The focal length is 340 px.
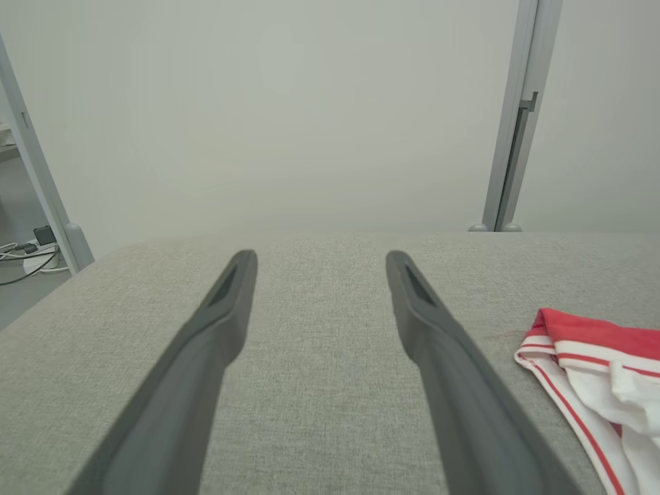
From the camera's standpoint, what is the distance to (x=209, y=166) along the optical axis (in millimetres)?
738

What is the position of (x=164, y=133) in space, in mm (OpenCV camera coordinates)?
(-358, -248, 715)

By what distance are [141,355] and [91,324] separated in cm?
8.5

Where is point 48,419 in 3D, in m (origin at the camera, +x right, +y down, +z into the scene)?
(-0.190, 0.116, 0.222)

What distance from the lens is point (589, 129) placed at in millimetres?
612

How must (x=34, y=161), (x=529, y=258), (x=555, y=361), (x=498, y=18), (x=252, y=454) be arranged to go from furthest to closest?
(x=34, y=161)
(x=498, y=18)
(x=529, y=258)
(x=555, y=361)
(x=252, y=454)

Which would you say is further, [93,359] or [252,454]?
[93,359]

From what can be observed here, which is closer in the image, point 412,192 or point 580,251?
point 580,251

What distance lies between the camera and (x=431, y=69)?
0.59 metres

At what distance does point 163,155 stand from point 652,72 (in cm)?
96.6

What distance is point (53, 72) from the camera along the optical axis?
2.226 feet

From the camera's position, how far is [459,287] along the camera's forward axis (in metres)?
0.32

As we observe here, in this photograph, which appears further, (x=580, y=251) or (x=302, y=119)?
(x=302, y=119)

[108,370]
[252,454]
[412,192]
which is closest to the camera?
[252,454]

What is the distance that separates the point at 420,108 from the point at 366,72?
0.12m

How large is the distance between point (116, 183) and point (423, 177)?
71.4 centimetres

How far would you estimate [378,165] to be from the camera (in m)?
0.69

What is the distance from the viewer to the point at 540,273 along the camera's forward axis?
0.33m

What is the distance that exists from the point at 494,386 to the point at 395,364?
18.7 centimetres

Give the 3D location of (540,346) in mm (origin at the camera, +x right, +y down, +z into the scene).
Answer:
(145, 68, 230)

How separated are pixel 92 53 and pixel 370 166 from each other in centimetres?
61.0

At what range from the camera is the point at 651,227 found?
0.69 metres

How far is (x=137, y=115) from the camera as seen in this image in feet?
2.31
